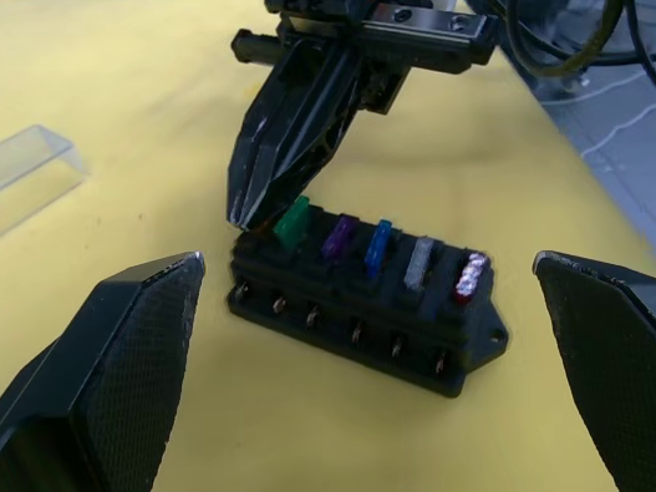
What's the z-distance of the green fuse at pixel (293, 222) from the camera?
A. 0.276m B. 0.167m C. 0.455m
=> B. 0.167m
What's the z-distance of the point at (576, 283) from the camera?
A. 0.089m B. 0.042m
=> A. 0.089m
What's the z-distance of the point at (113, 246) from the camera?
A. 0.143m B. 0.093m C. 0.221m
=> C. 0.221m
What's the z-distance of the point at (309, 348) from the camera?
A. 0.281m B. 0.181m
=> B. 0.181m
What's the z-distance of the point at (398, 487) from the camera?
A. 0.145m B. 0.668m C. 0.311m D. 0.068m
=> A. 0.145m
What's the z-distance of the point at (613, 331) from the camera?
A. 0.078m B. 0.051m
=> A. 0.078m
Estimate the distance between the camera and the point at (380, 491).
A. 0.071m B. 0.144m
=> B. 0.144m
